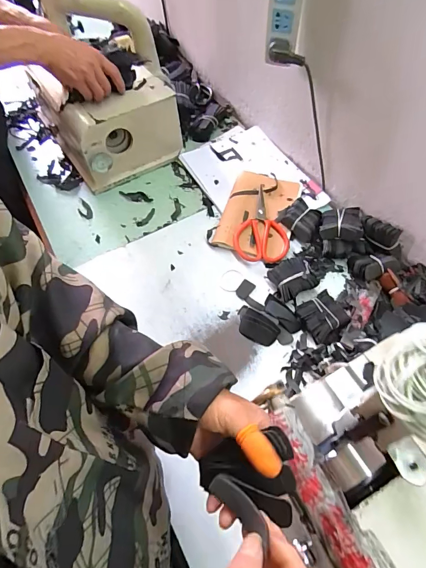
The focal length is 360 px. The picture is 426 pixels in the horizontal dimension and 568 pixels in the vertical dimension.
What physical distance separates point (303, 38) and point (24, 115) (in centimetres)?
71.5

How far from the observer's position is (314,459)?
37.4 centimetres

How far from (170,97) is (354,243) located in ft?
1.548

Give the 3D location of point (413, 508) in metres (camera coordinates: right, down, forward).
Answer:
(0.198, 0.219, 0.342)

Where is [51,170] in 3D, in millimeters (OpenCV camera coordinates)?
(-366, -264, 865)

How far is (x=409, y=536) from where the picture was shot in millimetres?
331

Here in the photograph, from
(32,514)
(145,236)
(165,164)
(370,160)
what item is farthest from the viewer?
(165,164)

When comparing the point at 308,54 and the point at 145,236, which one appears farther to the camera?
the point at 145,236

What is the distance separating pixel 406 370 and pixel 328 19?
0.552m

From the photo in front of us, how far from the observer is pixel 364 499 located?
351 millimetres

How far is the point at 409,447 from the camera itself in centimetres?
36.4

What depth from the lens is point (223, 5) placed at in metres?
0.926

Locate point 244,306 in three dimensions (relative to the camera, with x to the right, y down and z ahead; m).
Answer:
(0.058, 0.037, 0.633)

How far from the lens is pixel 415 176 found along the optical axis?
564mm

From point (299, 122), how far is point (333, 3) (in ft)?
0.767

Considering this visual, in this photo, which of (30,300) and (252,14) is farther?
(252,14)

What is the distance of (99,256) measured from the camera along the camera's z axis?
70.7 centimetres

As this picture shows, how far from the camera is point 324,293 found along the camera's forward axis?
0.607 meters

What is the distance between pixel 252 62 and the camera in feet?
3.489

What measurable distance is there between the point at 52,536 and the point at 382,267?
58.5 cm

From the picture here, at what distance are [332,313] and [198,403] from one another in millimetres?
345

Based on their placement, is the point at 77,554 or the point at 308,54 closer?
the point at 77,554

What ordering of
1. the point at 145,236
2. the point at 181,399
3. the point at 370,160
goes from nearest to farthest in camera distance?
the point at 181,399
the point at 370,160
the point at 145,236
